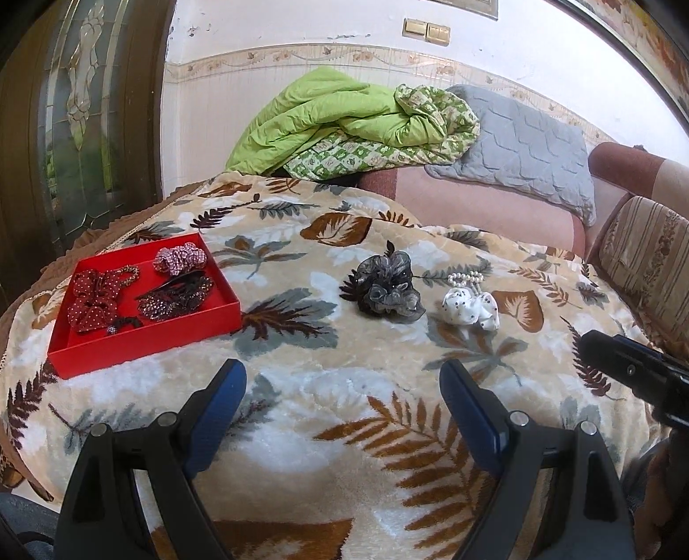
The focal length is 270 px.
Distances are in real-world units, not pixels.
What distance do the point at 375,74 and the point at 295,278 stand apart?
0.83 metres

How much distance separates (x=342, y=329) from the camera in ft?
1.04

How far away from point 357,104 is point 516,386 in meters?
0.75

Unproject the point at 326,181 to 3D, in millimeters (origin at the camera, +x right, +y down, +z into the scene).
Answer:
(-50, -278, 733)

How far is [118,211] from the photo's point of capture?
2.470ft

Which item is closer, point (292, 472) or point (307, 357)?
point (292, 472)

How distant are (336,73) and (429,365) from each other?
3.034 ft

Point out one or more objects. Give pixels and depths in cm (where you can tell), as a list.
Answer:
- dark beaded clip (177, 295): 26.6 cm
- pink checked scrunchie (181, 259): 34.3 cm
- red dotted scrunchie (91, 298)
- leaf-print blanket (346, 407): 21.0 cm

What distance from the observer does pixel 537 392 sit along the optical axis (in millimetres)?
222

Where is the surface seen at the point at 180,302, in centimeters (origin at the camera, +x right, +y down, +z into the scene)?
(-18.1, 2.3, 26.1)

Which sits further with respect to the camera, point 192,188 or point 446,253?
point 192,188

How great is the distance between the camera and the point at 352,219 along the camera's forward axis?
55.8cm

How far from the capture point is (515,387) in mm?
232

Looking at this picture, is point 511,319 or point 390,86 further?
point 390,86

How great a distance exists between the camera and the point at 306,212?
0.58m

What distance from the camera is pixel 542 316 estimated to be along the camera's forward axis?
403 mm

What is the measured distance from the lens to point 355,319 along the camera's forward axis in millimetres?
337

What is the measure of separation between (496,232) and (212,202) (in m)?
0.77
